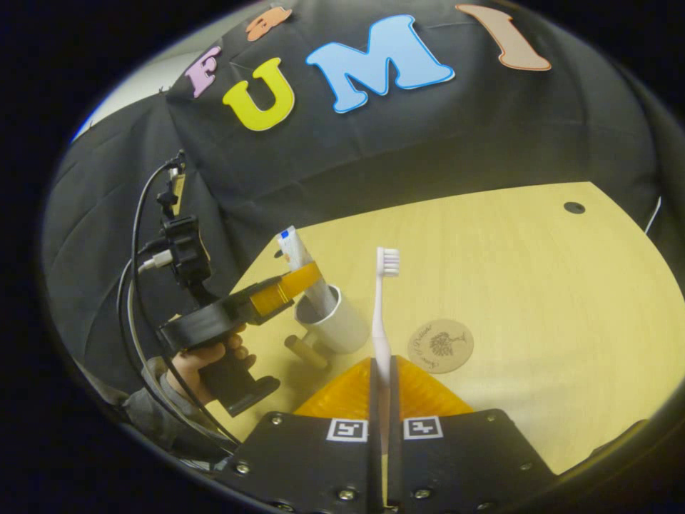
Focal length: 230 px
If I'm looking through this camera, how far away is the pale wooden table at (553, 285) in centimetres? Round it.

Approximately 21 cm.

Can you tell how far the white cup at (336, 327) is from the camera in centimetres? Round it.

I'd estimate 25 cm.

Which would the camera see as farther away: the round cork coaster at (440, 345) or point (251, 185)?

My answer is point (251, 185).

